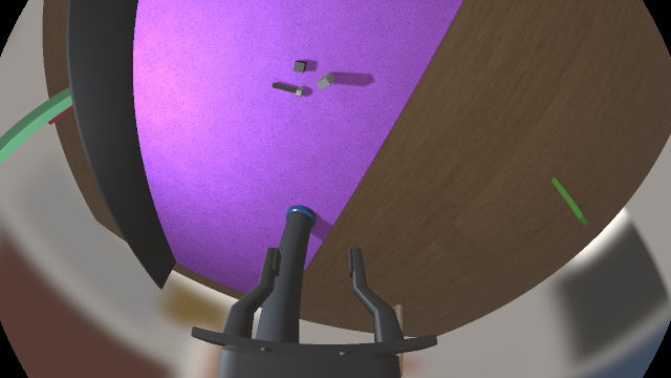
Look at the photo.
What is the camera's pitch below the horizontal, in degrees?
around 50 degrees
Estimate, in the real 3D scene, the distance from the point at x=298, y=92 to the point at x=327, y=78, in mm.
around 81 mm
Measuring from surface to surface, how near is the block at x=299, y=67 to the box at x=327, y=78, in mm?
around 34 mm
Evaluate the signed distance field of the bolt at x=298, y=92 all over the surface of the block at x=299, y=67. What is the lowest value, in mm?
around 31 mm
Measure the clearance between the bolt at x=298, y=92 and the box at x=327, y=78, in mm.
around 41 mm
